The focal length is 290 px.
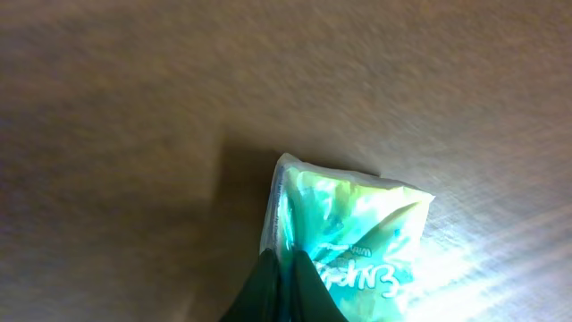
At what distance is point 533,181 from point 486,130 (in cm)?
3.7

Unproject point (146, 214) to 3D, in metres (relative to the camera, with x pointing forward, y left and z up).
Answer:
(0.102, 0.048, -0.019)

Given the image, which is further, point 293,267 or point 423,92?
point 423,92

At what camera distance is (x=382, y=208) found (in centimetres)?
10.3

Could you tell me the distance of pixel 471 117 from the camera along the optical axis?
132mm

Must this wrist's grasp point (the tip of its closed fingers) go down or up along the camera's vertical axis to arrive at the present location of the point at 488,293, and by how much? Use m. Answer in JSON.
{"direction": "down", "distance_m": 0.027}

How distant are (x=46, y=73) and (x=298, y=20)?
0.296ft

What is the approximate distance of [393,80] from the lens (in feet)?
0.404

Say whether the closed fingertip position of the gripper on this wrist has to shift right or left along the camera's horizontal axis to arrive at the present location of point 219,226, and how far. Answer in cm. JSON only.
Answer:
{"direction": "left", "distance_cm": 2.3}

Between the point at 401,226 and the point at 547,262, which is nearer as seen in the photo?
the point at 401,226

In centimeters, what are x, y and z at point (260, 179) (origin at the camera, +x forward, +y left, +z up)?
(11.1, 0.9, -0.7)

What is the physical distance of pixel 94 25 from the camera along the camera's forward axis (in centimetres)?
9.8

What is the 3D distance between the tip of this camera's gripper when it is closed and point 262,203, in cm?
2.6

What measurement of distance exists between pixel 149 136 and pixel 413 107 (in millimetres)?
107

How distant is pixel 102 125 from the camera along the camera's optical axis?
99mm

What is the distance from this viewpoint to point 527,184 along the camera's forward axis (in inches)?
5.47

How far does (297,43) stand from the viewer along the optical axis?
114mm

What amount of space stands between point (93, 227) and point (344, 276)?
8.8 centimetres

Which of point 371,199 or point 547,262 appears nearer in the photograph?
point 371,199

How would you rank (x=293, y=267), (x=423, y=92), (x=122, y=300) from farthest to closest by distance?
(x=423, y=92) → (x=122, y=300) → (x=293, y=267)

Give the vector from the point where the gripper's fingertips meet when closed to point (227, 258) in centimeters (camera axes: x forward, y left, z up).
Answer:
(1.3, 2.1, -0.2)

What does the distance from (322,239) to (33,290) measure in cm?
9.7

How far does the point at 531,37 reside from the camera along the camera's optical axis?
14.0cm

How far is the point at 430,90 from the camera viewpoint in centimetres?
12.7

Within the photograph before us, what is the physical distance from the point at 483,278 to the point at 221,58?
0.495ft

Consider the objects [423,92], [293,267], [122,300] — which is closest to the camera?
[293,267]

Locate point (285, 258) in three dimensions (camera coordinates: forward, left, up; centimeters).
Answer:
(8.9, -0.1, -3.0)
